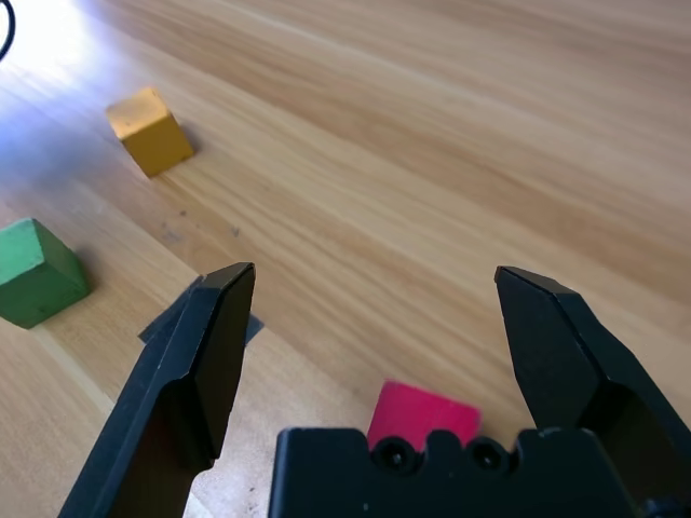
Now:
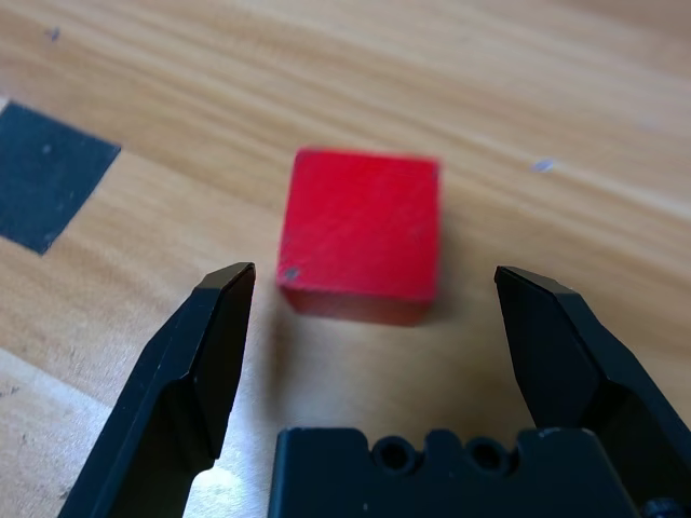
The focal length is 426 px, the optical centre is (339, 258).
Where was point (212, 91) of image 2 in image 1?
[334, 281]
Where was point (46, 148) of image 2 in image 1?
hidden
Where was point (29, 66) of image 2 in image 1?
[215, 236]
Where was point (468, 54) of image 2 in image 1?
hidden
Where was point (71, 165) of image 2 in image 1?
hidden
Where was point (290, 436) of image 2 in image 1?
on the gripper
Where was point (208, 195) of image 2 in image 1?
[317, 365]
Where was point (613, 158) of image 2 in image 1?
hidden
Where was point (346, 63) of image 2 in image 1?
[435, 279]
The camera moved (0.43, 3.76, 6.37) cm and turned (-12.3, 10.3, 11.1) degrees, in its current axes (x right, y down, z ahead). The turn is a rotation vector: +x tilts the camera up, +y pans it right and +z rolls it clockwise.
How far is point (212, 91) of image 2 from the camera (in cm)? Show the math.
Same point in image 1: (334, 281)
Lens distortion: small
Corrected for the turn = (334, 281) rotated by (12.3, -10.3, -11.1) degrees = (252, 197)
Parallax in y = 197 - 91 = 106 px
Pixels from centre = 197 - 258 = -61 px
Depth = (focal length * move down - pixels from centre * move ahead) / parallax = (426 * 3.76 - (-61) * 6.37) / 106 = (1601.76 - (-388.57)) / 106 = 1990.33 / 106 = 18.8 cm
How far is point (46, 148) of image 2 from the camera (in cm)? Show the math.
Same point in image 1: hidden, so can't triangulate
Depth by eye: about 17.8 cm
